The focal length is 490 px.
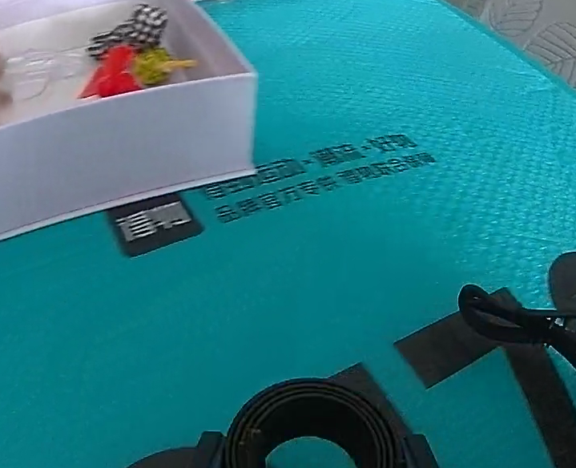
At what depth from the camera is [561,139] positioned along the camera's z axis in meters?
0.330

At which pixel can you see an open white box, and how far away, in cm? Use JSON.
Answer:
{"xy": [54, 153], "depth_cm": 19.7}

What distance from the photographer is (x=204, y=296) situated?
0.635 feet

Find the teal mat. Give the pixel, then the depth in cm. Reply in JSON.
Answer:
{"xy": [391, 137], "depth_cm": 29.5}

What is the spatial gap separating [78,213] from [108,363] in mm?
86

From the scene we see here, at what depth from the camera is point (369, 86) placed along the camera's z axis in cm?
34.5

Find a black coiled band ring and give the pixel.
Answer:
(315, 465)

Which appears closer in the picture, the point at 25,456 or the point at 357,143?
the point at 25,456

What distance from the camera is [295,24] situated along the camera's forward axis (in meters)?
0.415

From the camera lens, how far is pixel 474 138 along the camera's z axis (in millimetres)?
310

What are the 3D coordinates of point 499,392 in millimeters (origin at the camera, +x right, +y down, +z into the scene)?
(82, 59, 171)

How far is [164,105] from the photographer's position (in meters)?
0.208

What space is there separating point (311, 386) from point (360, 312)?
0.083m

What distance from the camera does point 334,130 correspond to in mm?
294

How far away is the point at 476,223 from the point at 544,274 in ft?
0.146

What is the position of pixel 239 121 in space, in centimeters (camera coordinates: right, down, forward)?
(-2.3, -5.4, 23.1)

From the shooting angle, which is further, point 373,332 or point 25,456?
point 373,332

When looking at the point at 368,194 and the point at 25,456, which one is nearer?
the point at 25,456

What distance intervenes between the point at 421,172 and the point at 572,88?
0.242 meters

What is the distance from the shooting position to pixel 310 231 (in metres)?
0.226
